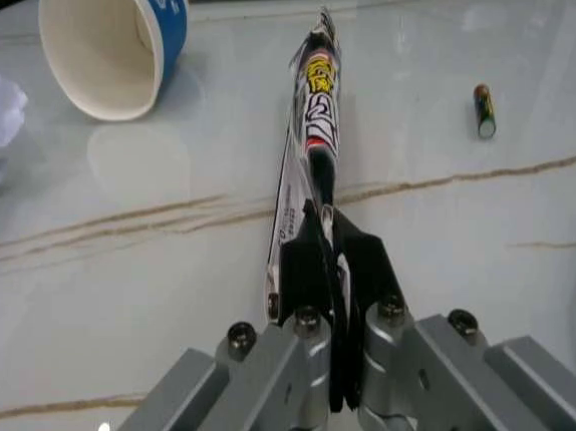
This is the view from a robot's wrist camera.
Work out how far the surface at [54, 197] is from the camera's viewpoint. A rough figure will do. Approx. 19cm
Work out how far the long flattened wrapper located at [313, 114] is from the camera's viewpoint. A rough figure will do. Approx. 16cm
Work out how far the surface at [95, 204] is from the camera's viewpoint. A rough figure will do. Approx. 19cm
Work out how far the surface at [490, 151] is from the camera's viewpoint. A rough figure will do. Approx. 19cm
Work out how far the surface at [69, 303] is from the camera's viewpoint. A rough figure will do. Approx. 14cm
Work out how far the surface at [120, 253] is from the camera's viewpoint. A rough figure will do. Approx. 16cm
